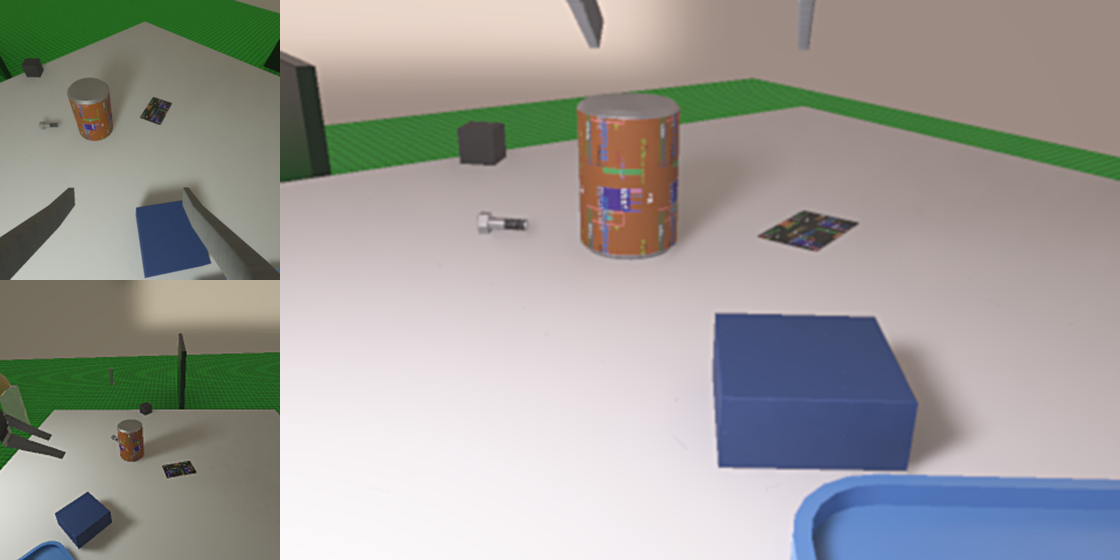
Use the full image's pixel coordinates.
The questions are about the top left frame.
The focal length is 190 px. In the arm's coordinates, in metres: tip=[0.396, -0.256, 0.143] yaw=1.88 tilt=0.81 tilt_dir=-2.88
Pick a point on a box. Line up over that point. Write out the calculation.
Box: at (168, 239)
Where the gripper would land if it went straight down: (129, 241)
Error right in the image: about 0.053 m
Error up in the image: about -0.003 m
Image right, in the arm's axes = (cos(yaw), sin(yaw)) = (cos(1.88), sin(1.88)) = (-0.304, 0.953)
Image up, in the arm's axes = (-sin(yaw), cos(yaw)) = (-0.953, -0.304)
Move = error right * image right + error up * image up = 0.053 * (-0.304, 0.953) + (-0.003) * (-0.953, -0.304) = (-0.013, 0.051) m
New position = tip + move = (0.396, -0.256) + (-0.013, 0.051) = (0.383, -0.205) m
Distance to move = sqrt((-0.013)^2 + 0.051^2) = 0.053 m
Already lined up (within 0.02 m)? 0.053 >= 0.02, so no
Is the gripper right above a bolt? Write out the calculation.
Bolt: at (47, 125)
Where the gripper would land if it went straight down: (129, 241)
Error right in the image: about -0.186 m
Error up in the image: about 0.223 m
Image right, in the arm's axes = (cos(yaw), sin(yaw)) = (cos(1.88), sin(1.88)) = (-0.304, 0.953)
Image up, in the arm's axes = (-sin(yaw), cos(yaw)) = (-0.953, -0.304)
Move = error right * image right + error up * image up = -0.186 * (-0.304, 0.953) + 0.223 * (-0.953, -0.304) = (-0.156, -0.245) m
New position = tip + move = (0.396, -0.256) + (-0.156, -0.245) = (0.240, -0.501) m
Distance to move = sqrt((-0.156)^2 + (-0.245)^2) = 0.290 m
Lined up (within 0.02 m)? 0.290 >= 0.02, so no
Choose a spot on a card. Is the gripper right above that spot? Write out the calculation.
Card: at (156, 111)
Where the gripper would land if it went straight down: (129, 241)
Error right in the image: about 0.054 m
Error up in the image: about 0.289 m
Image right, in the arm's axes = (cos(yaw), sin(yaw)) = (cos(1.88), sin(1.88)) = (-0.304, 0.953)
Image up, in the arm's axes = (-sin(yaw), cos(yaw)) = (-0.953, -0.304)
Move = error right * image right + error up * image up = 0.054 * (-0.304, 0.953) + 0.289 * (-0.953, -0.304) = (-0.292, -0.036) m
New position = tip + move = (0.396, -0.256) + (-0.292, -0.036) = (0.104, -0.292) m
Distance to move = sqrt((-0.292)^2 + (-0.036)^2) = 0.294 m
Lined up (within 0.02 m)? 0.294 >= 0.02, so no
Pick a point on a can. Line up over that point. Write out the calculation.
Can: at (92, 108)
Where the gripper would land if it went straight down: (129, 241)
Error right in the image: about -0.073 m
Error up in the image: about 0.190 m
Image right, in the arm's axes = (cos(yaw), sin(yaw)) = (cos(1.88), sin(1.88)) = (-0.304, 0.953)
Image up, in the arm's axes = (-sin(yaw), cos(yaw)) = (-0.953, -0.304)
Move = error right * image right + error up * image up = -0.073 * (-0.304, 0.953) + 0.190 * (-0.953, -0.304) = (-0.159, -0.127) m
New position = tip + move = (0.396, -0.256) + (-0.159, -0.127) = (0.237, -0.383) m
Distance to move = sqrt((-0.159)^2 + (-0.127)^2) = 0.203 m
Already lined up (within 0.02 m)? 0.203 >= 0.02, so no
